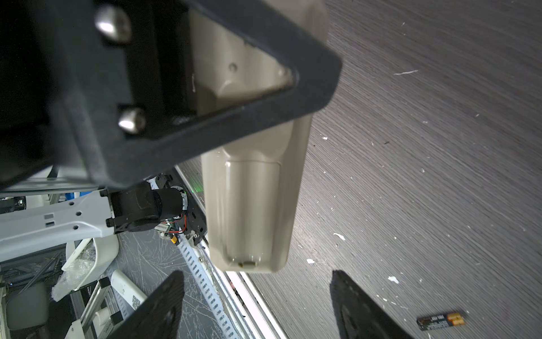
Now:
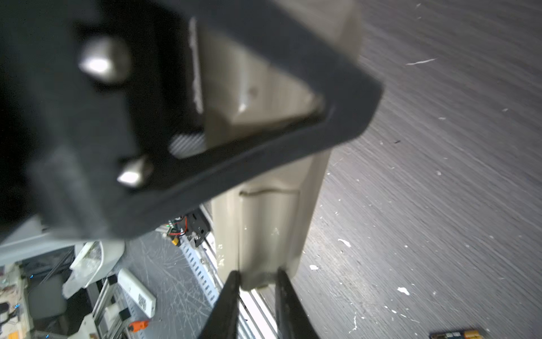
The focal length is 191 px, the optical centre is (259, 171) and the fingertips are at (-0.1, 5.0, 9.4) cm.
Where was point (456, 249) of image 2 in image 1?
[438, 238]
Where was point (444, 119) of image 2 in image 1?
[427, 123]
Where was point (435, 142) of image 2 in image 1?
[420, 143]
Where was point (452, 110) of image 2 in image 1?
[433, 115]
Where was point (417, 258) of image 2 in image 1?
[405, 248]
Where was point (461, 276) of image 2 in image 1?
[444, 263]
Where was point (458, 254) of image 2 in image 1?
[440, 243]
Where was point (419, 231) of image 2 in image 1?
[407, 223]
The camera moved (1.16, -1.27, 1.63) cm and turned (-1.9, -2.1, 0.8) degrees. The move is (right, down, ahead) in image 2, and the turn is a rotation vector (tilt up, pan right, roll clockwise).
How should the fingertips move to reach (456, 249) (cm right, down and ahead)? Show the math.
Same point in image 1: (438, 238)
Lens distortion: small
Without the rotation = (438, 238) rotated by (1.9, 2.1, -0.8) degrees = (450, 231)
Parallax in y = 231 - 249 = -18 px
Pixels from centre = 231 - 171 = 60 px
Depth = (focal length * move down - pixels from centre * move ahead) / parallax = (191 * (-1.27) - 60 * 1.63) / (-18) = (-242.57 - 97.8) / (-18) = -340.37 / (-18) = 18.9 cm
Right of the camera: about 19.7 cm
Down from the camera: about 7.2 cm
Offset = (right, down, depth) - fingertips = (19.7, 7.2, 18.9) - (-0.1, 5.0, 9.4) = (19.8, 2.2, 9.5) cm
Would closing now pinch that exact spot? no
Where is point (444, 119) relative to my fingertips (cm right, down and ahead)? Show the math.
Same point in image 1: (427, 123)
Lens distortion: small
Without the rotation = (427, 123) rotated by (1.9, 2.1, -0.8) degrees = (441, 112)
Parallax in y = 112 - 119 = -7 px, too small to triangulate
Depth by eye: about 19.7 cm
Right of the camera: about 19.3 cm
Down from the camera: about -5.1 cm
Offset = (right, down, depth) - fingertips = (19.3, -5.1, 19.7) - (-0.1, 5.0, 9.4) = (19.4, -10.1, 10.3) cm
Would closing now pinch that exact spot? no
